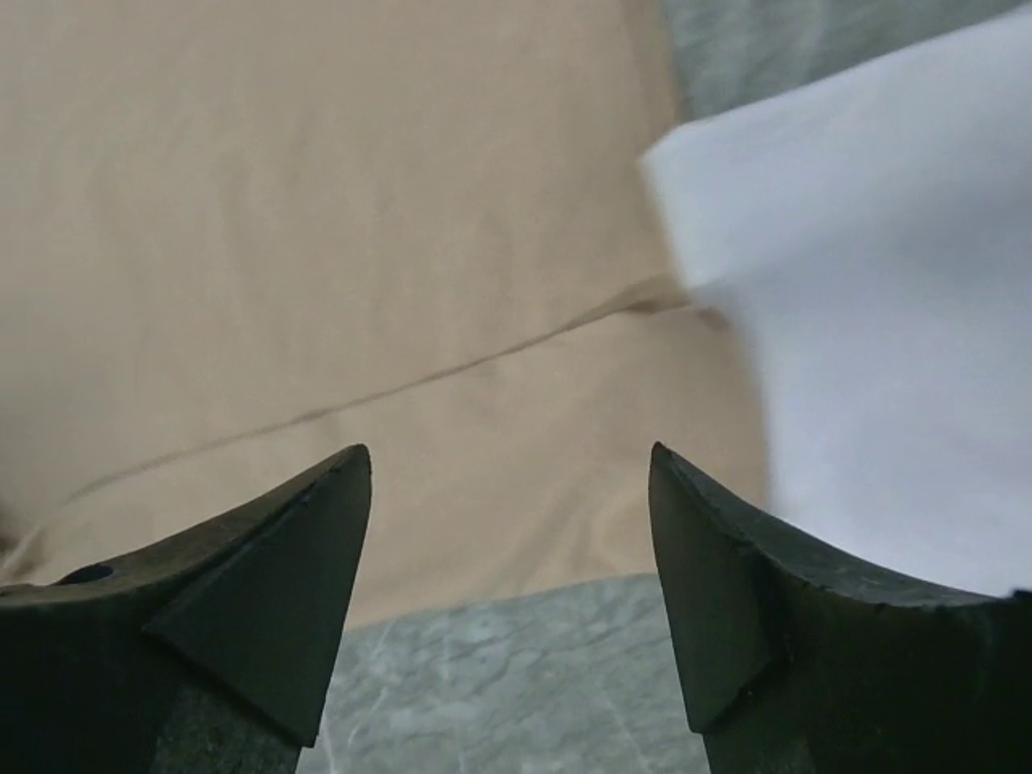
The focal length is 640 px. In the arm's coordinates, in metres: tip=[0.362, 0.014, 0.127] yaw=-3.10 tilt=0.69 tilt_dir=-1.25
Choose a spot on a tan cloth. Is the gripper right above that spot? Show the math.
Tan cloth: at (310, 226)
Where the gripper would land: (583, 368)
Offset right in the picture ≈ -0.118 m
Offset up in the picture ≈ 0.057 m
Picture right, in the arm's axes = (cos(yaw), sin(yaw)) = (cos(-3.10), sin(-3.10)) = (-0.999, -0.042)
Picture up, in the arm's axes = (-sin(yaw), cos(yaw)) = (0.042, -0.999)
Move = offset right · picture right + offset up · picture up = -0.118 · (-0.999, -0.042) + 0.057 · (0.042, -0.999) = (0.120, -0.052) m
New position = tip + move = (0.362, 0.014) + (0.120, -0.052) = (0.482, -0.038) m
Length of the move = √(0.120² + (-0.052)²) = 0.131 m
Lined up (within 0.02 m)? 0.131 ≥ 0.02, so no
